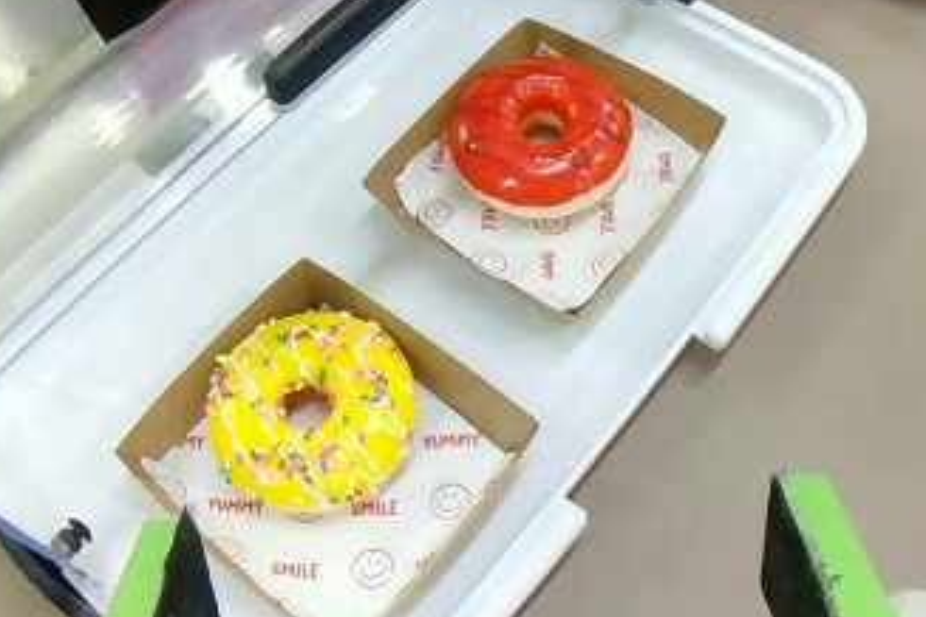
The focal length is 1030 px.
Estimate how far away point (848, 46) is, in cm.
57.9
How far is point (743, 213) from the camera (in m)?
0.51
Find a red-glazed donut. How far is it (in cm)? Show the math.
Position in the image: (536, 131)
Edge pixels: (448, 137), (630, 137)
Size in pixels = 630 - 448 = 182 px
Physical size ≈ 9.0 cm
Distance from the camera = focal length * physical size / size in pixels = 1030 * 9.0 / 182 = 50.9 cm
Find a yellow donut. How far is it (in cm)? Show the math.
Position in the image: (335, 358)
Edge pixels: (209, 432), (415, 391)
Size in pixels = sqrt((415 - 209)^2 + (432 - 391)^2) = 210 px
Physical size ≈ 9.2 cm
Distance from the camera = focal length * physical size / size in pixels = 1030 * 9.2 / 210 = 45.1 cm
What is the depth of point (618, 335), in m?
0.48
